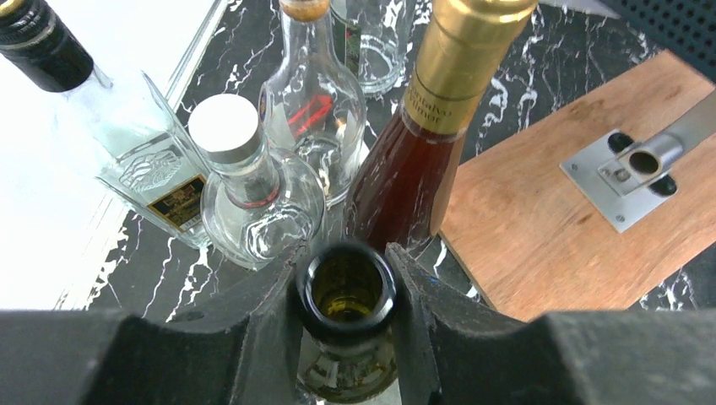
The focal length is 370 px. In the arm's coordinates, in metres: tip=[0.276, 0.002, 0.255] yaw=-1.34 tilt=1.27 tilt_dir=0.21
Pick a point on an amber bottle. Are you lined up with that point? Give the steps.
Amber bottle: at (405, 177)
Where the gripper would land if it went straight down: (335, 313)
Error right in the image ≈ 0.031 m
Error up in the image ≈ 0.044 m
Image right, in the arm's axes = (cos(yaw), sin(yaw)) = (cos(-1.34), sin(-1.34)) = (0.229, -0.973)
Image up, in the arm's axes = (-sin(yaw), cos(yaw)) = (0.973, 0.229)
Move = error right × image right + error up × image up = 0.031 × (0.229, -0.973) + 0.044 × (0.973, 0.229) = (0.050, -0.020) m
New position = tip + move = (0.276, 0.002) + (0.050, -0.020) = (0.326, -0.018) m
Distance to move = √(0.050² + (-0.020)²) = 0.054 m
Lined up (within 0.02 m)? 0.054 ≥ 0.02, so no
